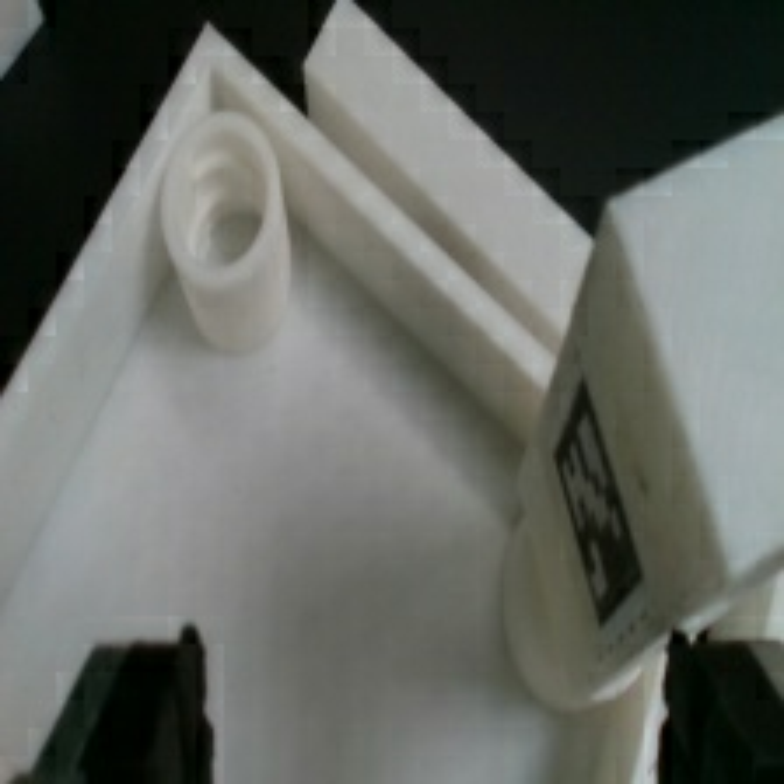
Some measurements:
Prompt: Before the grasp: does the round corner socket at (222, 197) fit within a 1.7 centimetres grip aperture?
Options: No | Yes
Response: No

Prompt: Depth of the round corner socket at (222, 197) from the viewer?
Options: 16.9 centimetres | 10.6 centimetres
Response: 16.9 centimetres

